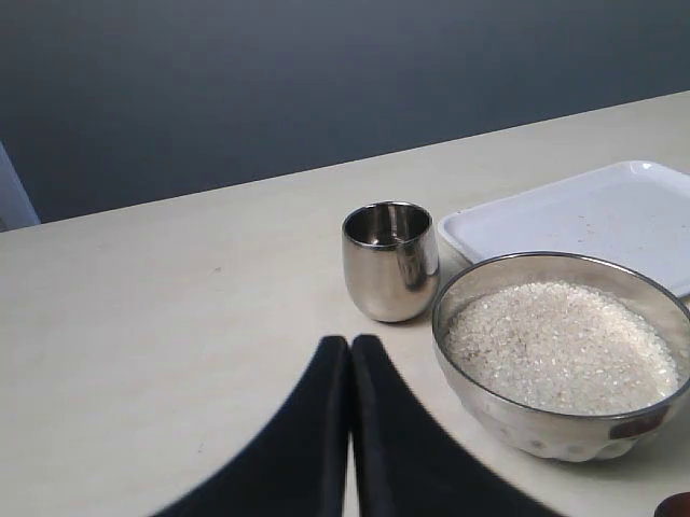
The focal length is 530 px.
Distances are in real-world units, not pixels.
Prompt: Please estimate how far pixel x=685, y=431 lies from pixel x=141, y=98. Say it as you would aloud.
Response: Eighty-three centimetres

Prompt: Please report the distance between the lens and pixel x=101, y=17. Say it as you would aloud.
Response: Seventy-nine centimetres

Prompt: Which one is closer to the lens, pixel x=236, y=52 or pixel x=685, y=431, in this image?
Response: Pixel x=685, y=431

Prompt: From the camera, how far is pixel x=141, y=98? Say it as you would aloud.
Response: Eighty-six centimetres

Prompt: Is the separation between pixel x=309, y=94 and the camera under 200 centimetres? (Y/N)
Response: Y

